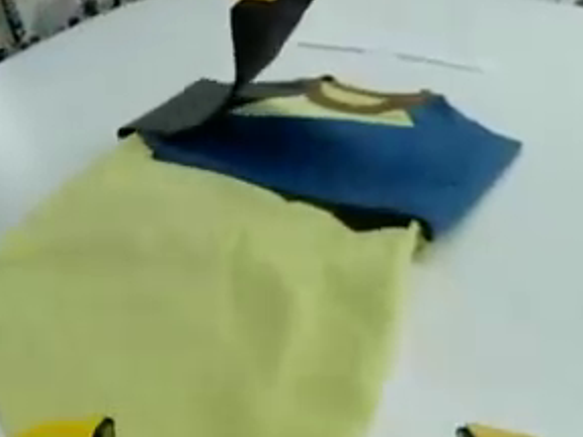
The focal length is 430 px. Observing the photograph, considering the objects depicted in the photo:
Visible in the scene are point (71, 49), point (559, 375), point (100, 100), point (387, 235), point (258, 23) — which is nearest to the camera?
point (559, 375)

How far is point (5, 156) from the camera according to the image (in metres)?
0.50

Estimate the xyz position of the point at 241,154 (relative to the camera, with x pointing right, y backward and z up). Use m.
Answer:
(-0.041, -0.356, 0.054)

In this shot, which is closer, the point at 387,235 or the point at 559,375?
the point at 559,375

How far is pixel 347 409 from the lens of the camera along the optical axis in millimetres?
170

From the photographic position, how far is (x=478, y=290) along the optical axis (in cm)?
21.0

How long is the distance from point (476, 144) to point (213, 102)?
281 mm

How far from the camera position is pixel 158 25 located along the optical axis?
3.397 feet

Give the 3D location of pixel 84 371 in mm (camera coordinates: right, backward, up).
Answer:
(-113, -205, -84)

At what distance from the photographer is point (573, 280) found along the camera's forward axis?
0.20 m

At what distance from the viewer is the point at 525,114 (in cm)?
35.6

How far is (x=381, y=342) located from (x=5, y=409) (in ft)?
0.69

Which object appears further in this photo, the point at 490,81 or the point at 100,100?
the point at 100,100

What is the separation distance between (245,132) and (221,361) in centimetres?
24.1

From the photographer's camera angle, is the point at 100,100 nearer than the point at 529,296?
No

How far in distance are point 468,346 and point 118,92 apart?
59.6 cm

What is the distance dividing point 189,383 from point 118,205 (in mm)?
192

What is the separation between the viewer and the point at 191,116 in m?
0.43

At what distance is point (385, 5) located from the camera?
0.79 metres

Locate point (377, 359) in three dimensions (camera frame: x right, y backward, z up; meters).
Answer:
(0.040, -0.185, -0.064)

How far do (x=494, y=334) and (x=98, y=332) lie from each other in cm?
21.6

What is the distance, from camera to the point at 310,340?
20.0 centimetres

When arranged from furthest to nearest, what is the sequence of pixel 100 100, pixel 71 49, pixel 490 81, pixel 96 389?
1. pixel 71 49
2. pixel 100 100
3. pixel 490 81
4. pixel 96 389
